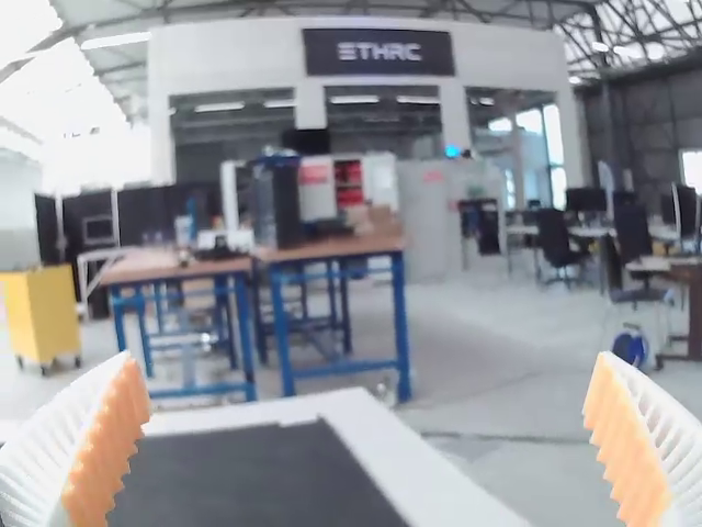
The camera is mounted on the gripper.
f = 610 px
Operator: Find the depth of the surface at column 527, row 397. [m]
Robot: Approx. 3.272 meters
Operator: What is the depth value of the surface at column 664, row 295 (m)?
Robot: Approx. 3.924 meters
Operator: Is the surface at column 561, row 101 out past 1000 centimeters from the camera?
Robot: Nope
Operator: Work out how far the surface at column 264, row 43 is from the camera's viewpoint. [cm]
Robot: Approx. 604.2 centimeters
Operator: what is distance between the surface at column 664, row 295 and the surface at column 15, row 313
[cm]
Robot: Approx. 529.9 centimeters
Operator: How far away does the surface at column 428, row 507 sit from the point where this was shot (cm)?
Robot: Approx. 65.6 centimeters
